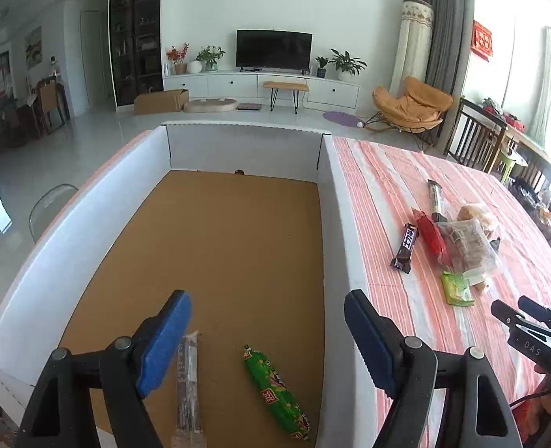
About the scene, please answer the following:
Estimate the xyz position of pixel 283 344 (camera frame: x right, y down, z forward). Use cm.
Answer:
(0.8, 11.6, 21.4)

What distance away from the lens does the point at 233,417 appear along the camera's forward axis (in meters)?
0.156

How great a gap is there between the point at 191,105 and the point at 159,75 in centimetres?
73.3

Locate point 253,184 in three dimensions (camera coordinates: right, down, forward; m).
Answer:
(-0.039, -0.069, 0.418)

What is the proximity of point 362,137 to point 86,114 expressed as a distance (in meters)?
3.998

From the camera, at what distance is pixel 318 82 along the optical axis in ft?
7.897

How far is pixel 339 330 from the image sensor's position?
0.171 m

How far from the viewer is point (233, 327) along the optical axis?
0.735 ft

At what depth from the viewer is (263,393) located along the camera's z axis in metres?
0.166

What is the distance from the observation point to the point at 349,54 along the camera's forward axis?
2.258 metres

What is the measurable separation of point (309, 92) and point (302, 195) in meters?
2.566

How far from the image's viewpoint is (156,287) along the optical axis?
248mm

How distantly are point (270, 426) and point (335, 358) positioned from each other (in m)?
0.084

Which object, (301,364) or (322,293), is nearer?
(301,364)

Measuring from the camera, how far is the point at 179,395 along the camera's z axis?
0.151 meters

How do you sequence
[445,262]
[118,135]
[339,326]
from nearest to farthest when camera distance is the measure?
[339,326]
[445,262]
[118,135]

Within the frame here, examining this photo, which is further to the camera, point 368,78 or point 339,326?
point 368,78

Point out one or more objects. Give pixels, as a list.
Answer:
- box [336,210]
- clear-wrapped brown stick [187,388]
